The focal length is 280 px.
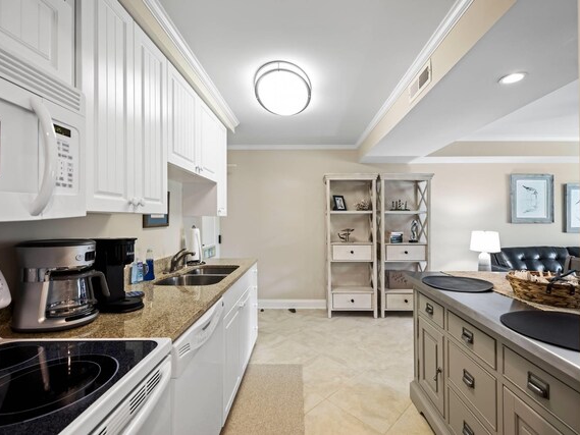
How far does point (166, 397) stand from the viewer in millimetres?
993

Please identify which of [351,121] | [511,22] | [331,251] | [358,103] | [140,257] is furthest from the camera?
[331,251]

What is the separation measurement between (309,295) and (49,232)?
10.9 ft

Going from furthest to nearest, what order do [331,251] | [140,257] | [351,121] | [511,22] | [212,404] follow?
[331,251]
[351,121]
[140,257]
[212,404]
[511,22]

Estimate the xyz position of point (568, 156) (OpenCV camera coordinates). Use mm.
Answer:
(3915, -860, 3829)

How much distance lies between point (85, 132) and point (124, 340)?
29.2 inches

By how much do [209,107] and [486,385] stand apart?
2.67 metres

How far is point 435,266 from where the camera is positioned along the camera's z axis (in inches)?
162

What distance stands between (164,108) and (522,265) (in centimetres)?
457

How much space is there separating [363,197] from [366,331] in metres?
1.84

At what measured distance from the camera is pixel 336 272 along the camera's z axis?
4.08 metres

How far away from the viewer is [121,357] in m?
0.88

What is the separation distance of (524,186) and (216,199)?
4.33m

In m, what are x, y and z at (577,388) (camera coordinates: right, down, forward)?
(0.87, 0.52, 0.82)

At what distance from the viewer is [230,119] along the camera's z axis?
3027 millimetres

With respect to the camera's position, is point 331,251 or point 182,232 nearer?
point 182,232

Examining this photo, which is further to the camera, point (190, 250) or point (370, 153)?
point (370, 153)

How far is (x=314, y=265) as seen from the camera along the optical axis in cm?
413

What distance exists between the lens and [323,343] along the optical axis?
297cm

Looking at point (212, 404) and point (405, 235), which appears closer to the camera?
point (212, 404)

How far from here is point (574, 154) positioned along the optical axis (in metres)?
3.80

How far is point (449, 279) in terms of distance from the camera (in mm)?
1856

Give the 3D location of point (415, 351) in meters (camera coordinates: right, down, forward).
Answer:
(0.90, 0.97, 1.99)
